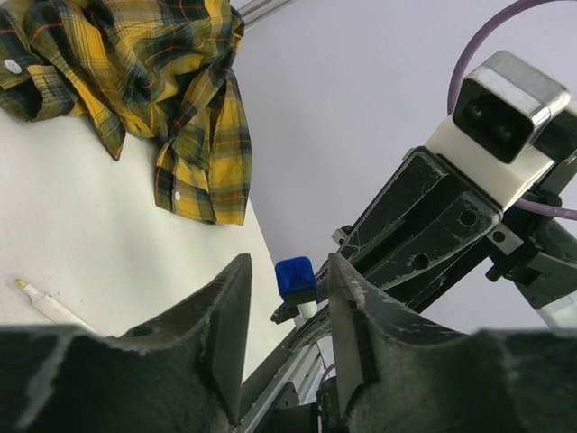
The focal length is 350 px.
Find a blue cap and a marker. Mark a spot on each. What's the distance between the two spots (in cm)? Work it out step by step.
Blue cap: at (295, 274), depth ≈ 12.3 cm
Marker: at (41, 299), depth ≈ 25.3 cm
Offset across the image ≈ 18.9 cm
Depth offset = 25.3 - 12.3 = 13.0 cm
Distance = √(offset across the image² + depth offset²) = √(18.9² + 13.0²) = 22.9 cm
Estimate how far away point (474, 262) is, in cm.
20.3
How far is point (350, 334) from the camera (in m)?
0.088
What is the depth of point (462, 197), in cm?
18.4
